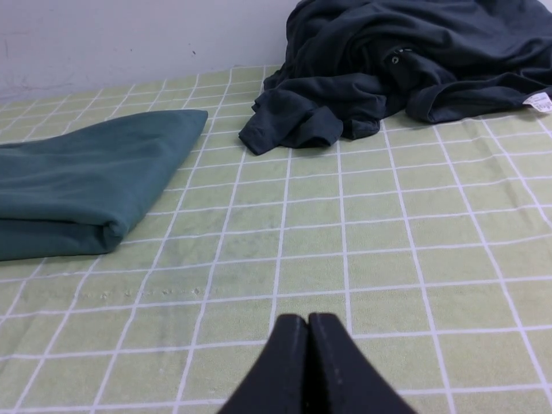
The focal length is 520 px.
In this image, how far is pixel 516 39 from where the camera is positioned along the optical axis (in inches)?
21.81

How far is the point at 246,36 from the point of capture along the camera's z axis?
2.380ft

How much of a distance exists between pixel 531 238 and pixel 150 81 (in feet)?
1.890

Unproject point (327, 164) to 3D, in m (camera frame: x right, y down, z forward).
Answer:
(0.047, -0.039, 0.476)

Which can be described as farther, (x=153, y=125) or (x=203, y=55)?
(x=203, y=55)

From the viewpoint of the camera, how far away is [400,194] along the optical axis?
0.417m

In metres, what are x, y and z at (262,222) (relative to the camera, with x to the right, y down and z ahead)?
(-0.011, 0.013, 0.415)

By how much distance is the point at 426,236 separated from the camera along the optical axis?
0.367 m

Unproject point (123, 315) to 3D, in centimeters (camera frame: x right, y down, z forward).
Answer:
(-10.1, 7.2, 35.1)

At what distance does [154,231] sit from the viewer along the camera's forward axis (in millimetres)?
430

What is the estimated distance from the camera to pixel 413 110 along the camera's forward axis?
522 mm

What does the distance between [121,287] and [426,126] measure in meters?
0.320

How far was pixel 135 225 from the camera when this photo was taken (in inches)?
16.83

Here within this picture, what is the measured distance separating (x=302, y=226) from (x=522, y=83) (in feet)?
0.963

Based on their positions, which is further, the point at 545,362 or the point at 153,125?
the point at 153,125

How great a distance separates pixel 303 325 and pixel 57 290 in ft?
1.077

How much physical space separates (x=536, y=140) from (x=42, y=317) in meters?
0.421

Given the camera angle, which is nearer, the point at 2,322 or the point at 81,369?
the point at 81,369

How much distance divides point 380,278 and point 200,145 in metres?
0.284

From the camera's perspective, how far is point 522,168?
42.0 centimetres

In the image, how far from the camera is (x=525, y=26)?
22.58 inches

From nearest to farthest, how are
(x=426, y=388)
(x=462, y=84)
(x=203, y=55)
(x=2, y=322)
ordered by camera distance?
(x=426, y=388) → (x=2, y=322) → (x=462, y=84) → (x=203, y=55)

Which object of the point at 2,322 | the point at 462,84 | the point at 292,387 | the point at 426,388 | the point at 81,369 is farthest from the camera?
the point at 462,84
